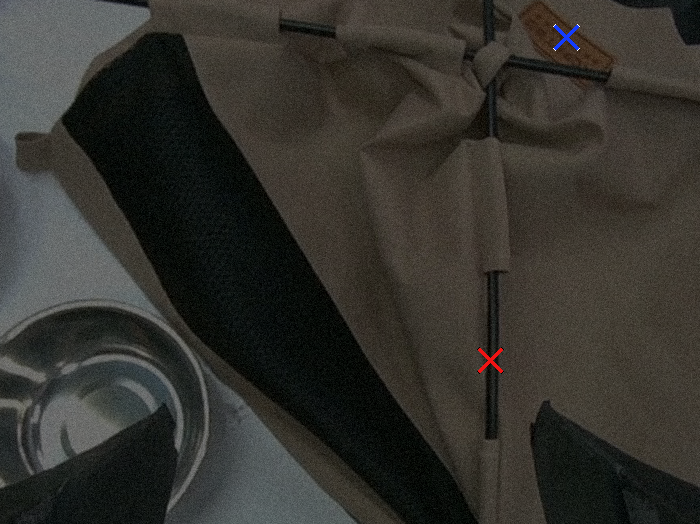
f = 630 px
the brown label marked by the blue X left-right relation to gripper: right
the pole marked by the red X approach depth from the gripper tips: 126 mm
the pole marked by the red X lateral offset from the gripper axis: right by 66 mm
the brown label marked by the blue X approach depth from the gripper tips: 311 mm
